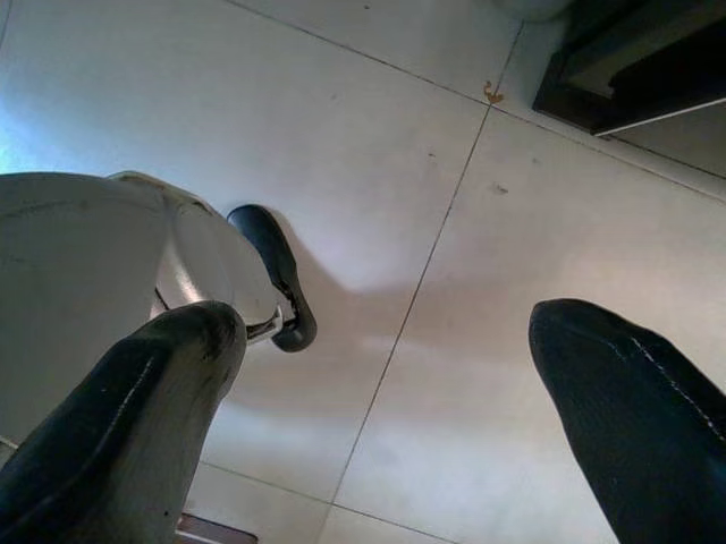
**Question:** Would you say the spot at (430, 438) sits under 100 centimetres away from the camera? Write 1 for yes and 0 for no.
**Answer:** 1

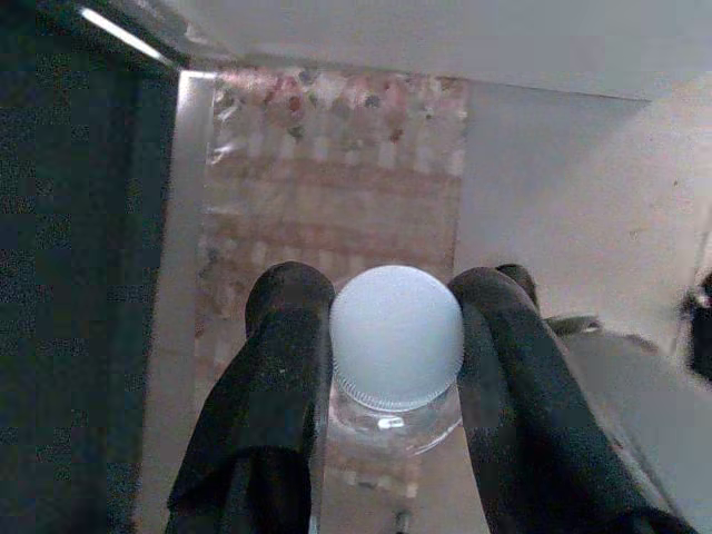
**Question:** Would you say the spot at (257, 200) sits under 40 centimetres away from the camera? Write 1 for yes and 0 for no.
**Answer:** 0

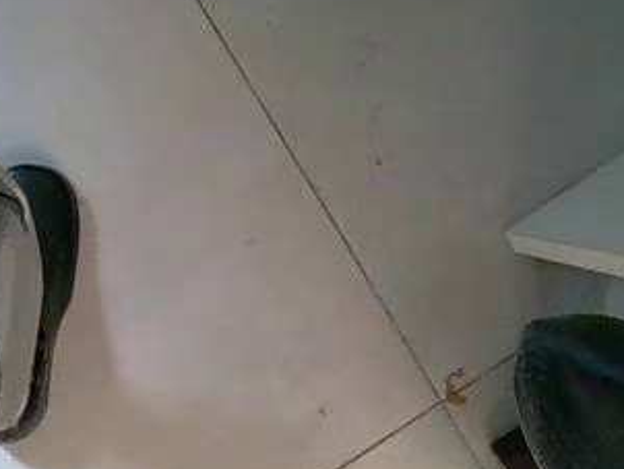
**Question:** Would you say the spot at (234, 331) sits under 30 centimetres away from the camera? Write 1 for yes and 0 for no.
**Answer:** 0

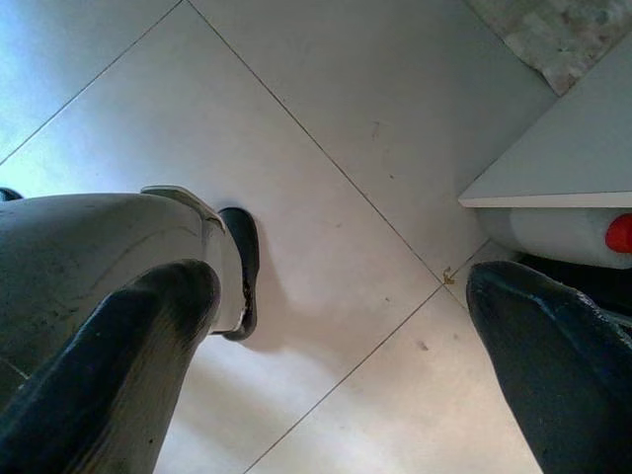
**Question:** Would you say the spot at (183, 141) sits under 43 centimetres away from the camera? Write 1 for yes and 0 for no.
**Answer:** 0

